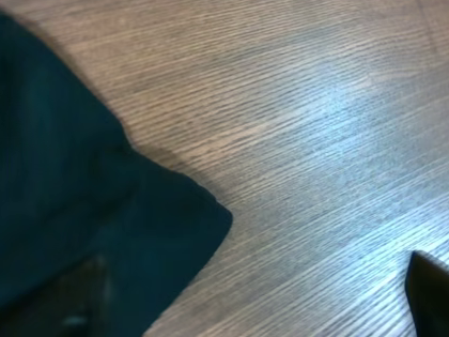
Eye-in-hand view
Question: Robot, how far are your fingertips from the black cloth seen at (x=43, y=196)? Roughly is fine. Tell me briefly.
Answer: Looks like 122 millimeters.

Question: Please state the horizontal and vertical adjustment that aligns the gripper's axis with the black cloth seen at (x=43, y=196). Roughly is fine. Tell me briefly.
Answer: Move 102 millimeters left and 21 millimeters down.

